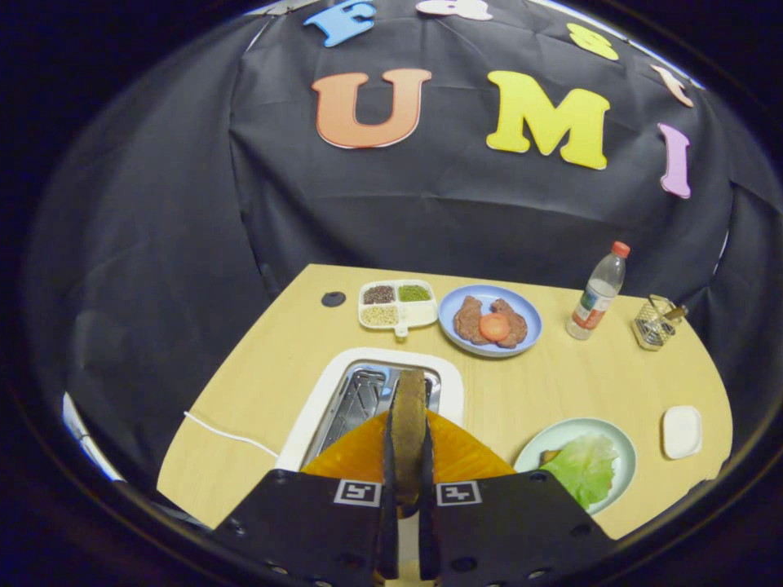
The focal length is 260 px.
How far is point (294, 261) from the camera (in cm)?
75.9
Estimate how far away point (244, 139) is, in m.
0.495
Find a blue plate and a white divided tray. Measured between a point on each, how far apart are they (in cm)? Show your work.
Blue plate: pixel (488, 320), depth ≈ 47.2 cm
White divided tray: pixel (400, 306), depth ≈ 51.2 cm
Difference in the image plane ≈ 16.8 cm
Depth difference = 51.2 - 47.2 = 4.0 cm
Total distance = √(difference in the image plane² + depth difference²) = √(16.8² + 4.0²) = 17.3 cm
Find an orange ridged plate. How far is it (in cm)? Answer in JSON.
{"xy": [454, 456], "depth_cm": 8.9}
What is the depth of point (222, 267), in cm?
60.1
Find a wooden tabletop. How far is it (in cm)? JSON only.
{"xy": [536, 383], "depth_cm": 37.4}
